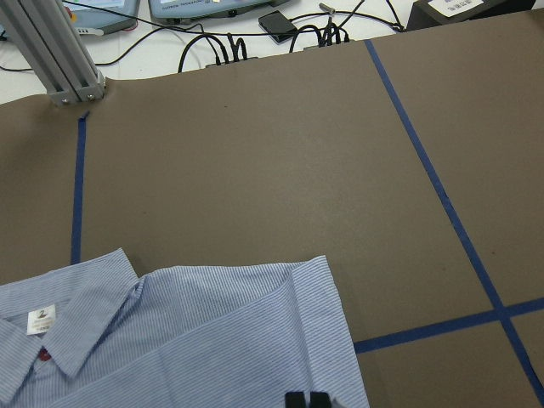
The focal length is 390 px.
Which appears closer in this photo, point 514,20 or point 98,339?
point 98,339

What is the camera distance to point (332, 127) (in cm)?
48.3

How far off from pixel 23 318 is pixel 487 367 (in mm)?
428

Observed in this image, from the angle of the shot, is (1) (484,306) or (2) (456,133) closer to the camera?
(1) (484,306)

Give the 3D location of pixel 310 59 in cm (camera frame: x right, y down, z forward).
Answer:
(5.2, -19.9, 54.7)

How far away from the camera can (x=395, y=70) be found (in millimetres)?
528

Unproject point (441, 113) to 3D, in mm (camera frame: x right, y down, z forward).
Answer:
(209, -111, 487)

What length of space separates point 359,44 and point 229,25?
30.9 cm

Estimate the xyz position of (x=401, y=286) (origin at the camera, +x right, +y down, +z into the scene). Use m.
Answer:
(0.124, 0.080, 0.379)

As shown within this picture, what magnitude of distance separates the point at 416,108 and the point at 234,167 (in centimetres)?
24.1

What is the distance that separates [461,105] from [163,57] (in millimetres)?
516

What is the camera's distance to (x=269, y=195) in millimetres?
437

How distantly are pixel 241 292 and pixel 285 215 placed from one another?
0.096 metres

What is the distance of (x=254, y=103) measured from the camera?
510 millimetres

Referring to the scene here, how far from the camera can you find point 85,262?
0.406 meters

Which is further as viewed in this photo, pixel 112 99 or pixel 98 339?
pixel 112 99

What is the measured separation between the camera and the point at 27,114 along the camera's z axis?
0.516 m

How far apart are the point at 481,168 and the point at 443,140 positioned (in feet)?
0.176

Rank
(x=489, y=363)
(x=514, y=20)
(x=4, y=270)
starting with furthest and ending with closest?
(x=514, y=20)
(x=4, y=270)
(x=489, y=363)

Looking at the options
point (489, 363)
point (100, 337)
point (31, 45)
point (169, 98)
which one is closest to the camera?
point (489, 363)

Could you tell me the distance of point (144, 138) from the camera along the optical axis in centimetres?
48.8

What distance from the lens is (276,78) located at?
1.744 ft

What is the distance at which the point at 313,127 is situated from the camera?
485 mm
